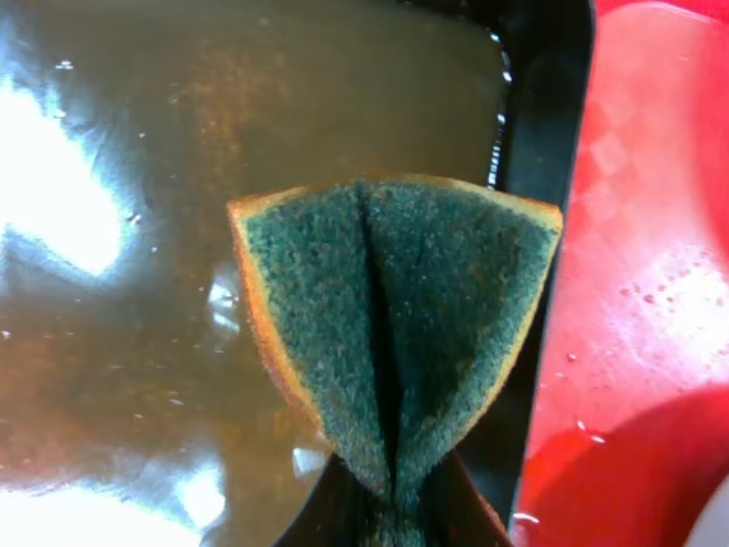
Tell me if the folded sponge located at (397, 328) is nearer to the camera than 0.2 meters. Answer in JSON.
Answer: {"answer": true}
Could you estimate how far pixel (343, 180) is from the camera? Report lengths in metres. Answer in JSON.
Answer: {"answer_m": 0.160}
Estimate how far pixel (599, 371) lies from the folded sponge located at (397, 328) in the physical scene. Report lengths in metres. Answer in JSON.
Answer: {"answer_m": 0.126}
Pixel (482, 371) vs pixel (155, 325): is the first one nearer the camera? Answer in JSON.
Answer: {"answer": true}
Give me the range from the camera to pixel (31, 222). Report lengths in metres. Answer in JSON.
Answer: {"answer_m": 0.151}
